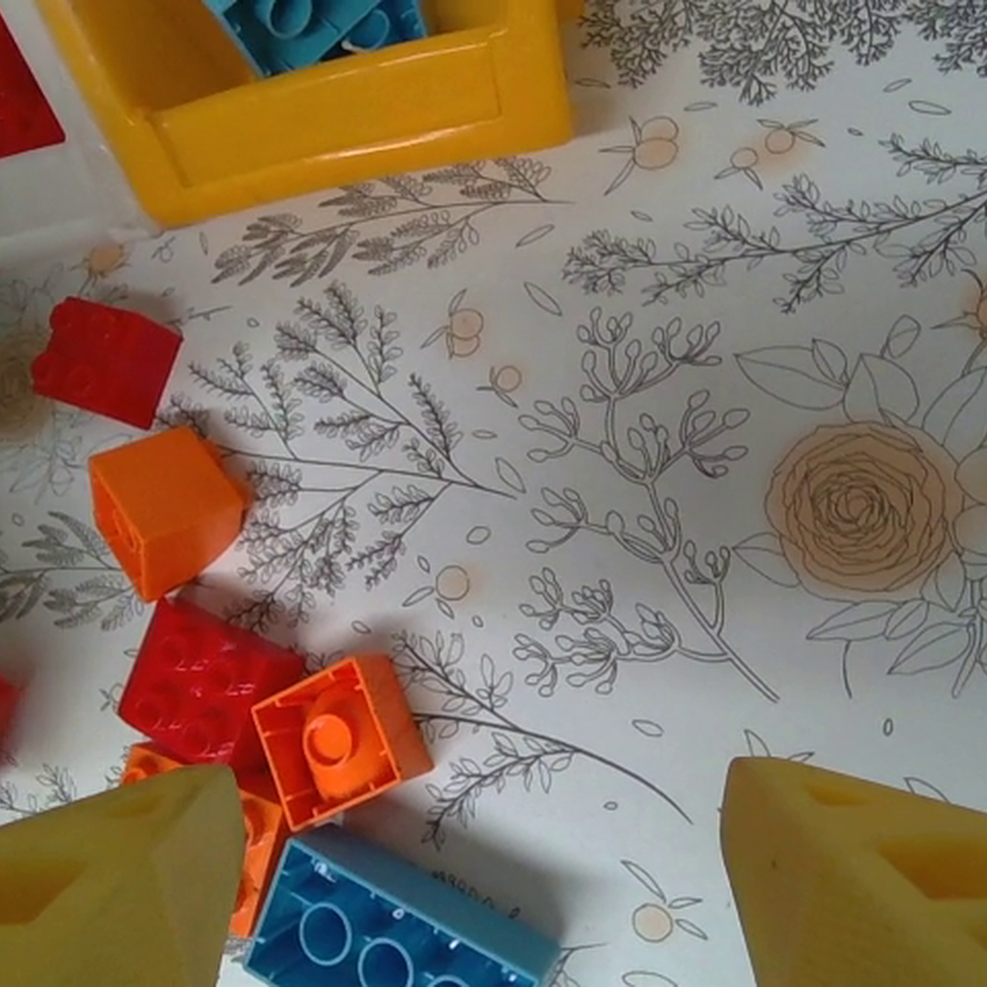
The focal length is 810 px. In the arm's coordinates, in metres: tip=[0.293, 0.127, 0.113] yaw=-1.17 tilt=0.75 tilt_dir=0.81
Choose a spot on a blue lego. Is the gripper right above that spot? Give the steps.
Blue lego: pixel (358, 916)
Going straight down, the gripper lands at: (628, 740)
Gap right in the picture ≈ -0.059 m
Gap up in the picture ≈ -0.038 m
Picture right, in the arm's axes = (cos(yaw), sin(yaw)) = (cos(-1.17), sin(-1.17)) = (0.390, -0.921)
Picture up, in the arm's axes = (-sin(yaw), cos(yaw)) = (0.921, 0.390)
Move = gap right × picture right + gap up × picture up = -0.059 × (0.390, -0.921) + (-0.038) × (0.921, 0.390) = (-0.058, 0.040) m
Goal = tip + move = (0.293, 0.127) + (-0.058, 0.040) = (0.235, 0.167) m
Distance to move = √((-0.058)² + 0.040²) = 0.070 m
Lined up (within 0.02 m)? 0.070 ≥ 0.02, so no
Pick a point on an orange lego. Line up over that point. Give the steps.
Orange lego: pixel (167, 508)
Going straight down, the gripper lands at: (628, 740)
Gap right in the picture ≈ -0.113 m
Gap up in the picture ≈ 0.059 m
Picture right, in the arm's axes = (cos(yaw), sin(yaw)) = (cos(-1.17), sin(-1.17)) = (0.390, -0.921)
Picture up, in the arm's axes = (-sin(yaw), cos(yaw)) = (0.921, 0.390)
Move = gap right × picture right + gap up × picture up = -0.113 × (0.390, -0.921) + 0.059 × (0.921, 0.390) = (0.010, 0.127) m
Goal = tip + move = (0.293, 0.127) + (0.010, 0.127) = (0.303, 0.254) m
Distance to move = √(0.010² + 0.127²) = 0.127 m
Lined up to begin with (within 0.02 m)? 0.127 ≥ 0.02, so no
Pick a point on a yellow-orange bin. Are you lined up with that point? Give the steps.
Yellow-orange bin: pixel (208, 138)
Going straight down, the gripper lands at: (628, 740)
Gap right in the picture ≈ -0.091 m
Gap up in the picture ≈ 0.149 m
Picture right, in the arm's axes = (cos(yaw), sin(yaw)) = (cos(-1.17), sin(-1.17)) = (0.390, -0.921)
Picture up, in the arm's axes = (-sin(yaw), cos(yaw)) = (0.921, 0.390)
Move = gap right × picture right + gap up × picture up = -0.091 × (0.390, -0.921) + 0.149 × (0.921, 0.390) = (0.102, 0.142) m
Goal = tip + move = (0.293, 0.127) + (0.102, 0.142) = (0.395, 0.269) m
Distance to move = √(0.102² + 0.142²) = 0.175 m
Lined up (within 0.02 m)? 0.175 ≥ 0.02, so no
